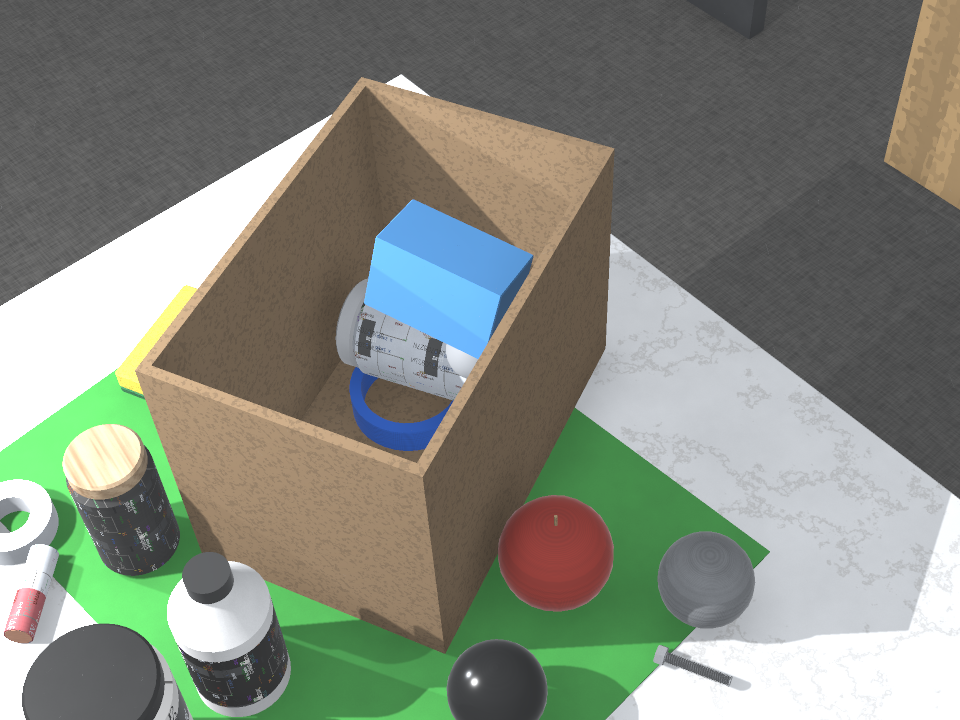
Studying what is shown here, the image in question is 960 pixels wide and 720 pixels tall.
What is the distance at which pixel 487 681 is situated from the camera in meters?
0.913

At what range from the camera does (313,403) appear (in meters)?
1.137

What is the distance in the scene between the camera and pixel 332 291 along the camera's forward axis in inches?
43.55

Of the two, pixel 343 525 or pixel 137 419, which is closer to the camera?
pixel 343 525

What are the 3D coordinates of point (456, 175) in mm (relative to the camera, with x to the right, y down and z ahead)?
(-18, -139, 1075)

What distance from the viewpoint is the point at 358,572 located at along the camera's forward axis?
3.154 ft

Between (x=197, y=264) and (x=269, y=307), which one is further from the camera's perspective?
(x=197, y=264)

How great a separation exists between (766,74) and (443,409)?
1399mm

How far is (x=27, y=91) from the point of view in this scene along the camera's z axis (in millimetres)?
2383

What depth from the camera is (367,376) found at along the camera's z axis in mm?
1134

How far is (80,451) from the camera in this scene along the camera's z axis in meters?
0.977

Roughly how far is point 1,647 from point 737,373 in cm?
59.5

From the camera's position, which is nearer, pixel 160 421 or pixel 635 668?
pixel 160 421

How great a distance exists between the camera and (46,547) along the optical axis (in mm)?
1043

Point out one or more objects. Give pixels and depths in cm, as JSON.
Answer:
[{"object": "bolt", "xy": [690, 666], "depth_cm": 97.5}, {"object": "box", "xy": [444, 277], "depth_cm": 94.6}]

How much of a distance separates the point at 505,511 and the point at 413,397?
0.498 ft

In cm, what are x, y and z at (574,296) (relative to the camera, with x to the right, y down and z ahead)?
(6.7, -4.5, 101.9)

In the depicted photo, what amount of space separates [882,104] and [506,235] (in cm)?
136.7
